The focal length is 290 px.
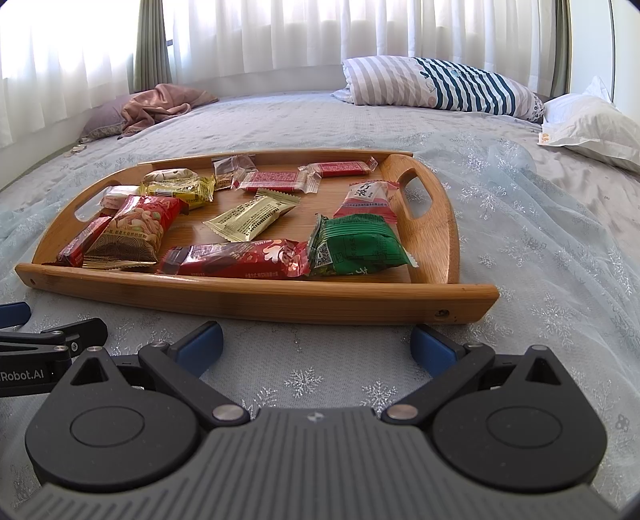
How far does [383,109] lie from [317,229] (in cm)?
84.8

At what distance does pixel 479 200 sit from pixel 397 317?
184mm

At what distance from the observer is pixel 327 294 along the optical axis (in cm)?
14.3

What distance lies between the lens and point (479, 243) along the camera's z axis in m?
0.211

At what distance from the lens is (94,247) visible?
172mm

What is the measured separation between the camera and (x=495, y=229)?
22.5 centimetres

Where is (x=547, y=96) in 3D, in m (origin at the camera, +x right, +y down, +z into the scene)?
(1.342, -0.919, 1.151)

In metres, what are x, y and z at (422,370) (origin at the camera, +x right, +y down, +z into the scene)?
(0.051, 0.056, 0.130)

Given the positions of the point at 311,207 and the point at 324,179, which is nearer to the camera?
the point at 311,207

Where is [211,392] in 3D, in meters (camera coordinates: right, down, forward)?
(-0.025, 0.033, 0.064)

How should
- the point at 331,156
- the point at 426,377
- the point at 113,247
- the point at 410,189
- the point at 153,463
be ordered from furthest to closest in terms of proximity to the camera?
1. the point at 331,156
2. the point at 410,189
3. the point at 113,247
4. the point at 426,377
5. the point at 153,463

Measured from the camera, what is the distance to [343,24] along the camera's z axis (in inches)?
46.15

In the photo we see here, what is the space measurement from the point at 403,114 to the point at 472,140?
0.496 meters

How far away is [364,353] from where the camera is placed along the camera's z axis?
0.141m

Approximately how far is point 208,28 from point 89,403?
5.955ft

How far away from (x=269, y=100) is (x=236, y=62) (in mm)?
473

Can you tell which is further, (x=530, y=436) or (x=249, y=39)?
(x=249, y=39)

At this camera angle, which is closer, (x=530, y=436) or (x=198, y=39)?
(x=530, y=436)

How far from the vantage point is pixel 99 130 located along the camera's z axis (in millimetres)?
921

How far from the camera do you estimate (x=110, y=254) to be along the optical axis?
0.570 feet

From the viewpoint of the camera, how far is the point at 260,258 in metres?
0.173

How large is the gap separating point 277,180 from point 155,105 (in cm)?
106.5

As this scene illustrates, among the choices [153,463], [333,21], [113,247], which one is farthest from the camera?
[333,21]
